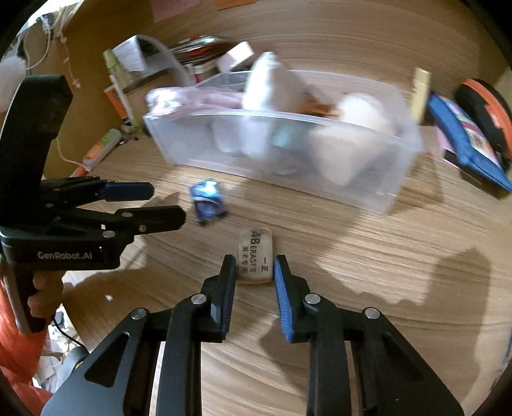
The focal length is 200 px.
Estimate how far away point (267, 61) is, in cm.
12.2
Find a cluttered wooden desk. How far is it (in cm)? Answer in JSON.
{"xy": [368, 256], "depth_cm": 12.2}
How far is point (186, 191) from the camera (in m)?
0.199
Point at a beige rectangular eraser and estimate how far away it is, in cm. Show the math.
Pixel: (255, 253)
Opposite edges: (255, 228), (255, 284)
Span in pixels = 284 − 228 = 56 px
True span ≈ 3.8 cm
Distance = focal length × true span ÷ span in pixels = 200 × 3.8 ÷ 56 = 13.6 cm
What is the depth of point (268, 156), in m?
0.155
